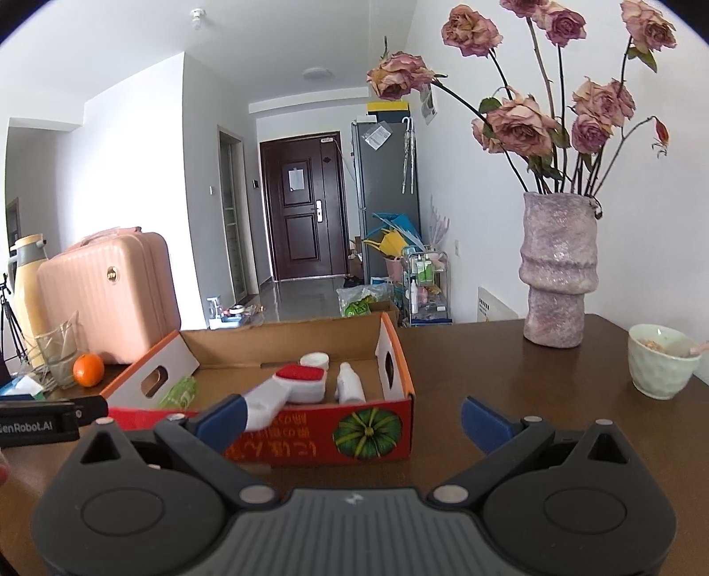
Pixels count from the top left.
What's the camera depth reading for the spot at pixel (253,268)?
4.02 m

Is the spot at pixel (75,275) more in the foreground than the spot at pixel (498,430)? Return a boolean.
false

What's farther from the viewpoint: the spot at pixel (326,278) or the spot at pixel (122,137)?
the spot at pixel (326,278)

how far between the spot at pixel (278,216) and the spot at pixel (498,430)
4.88 m

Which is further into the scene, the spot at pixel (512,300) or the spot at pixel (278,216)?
the spot at pixel (278,216)

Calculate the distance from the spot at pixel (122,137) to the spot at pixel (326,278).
3.32 m

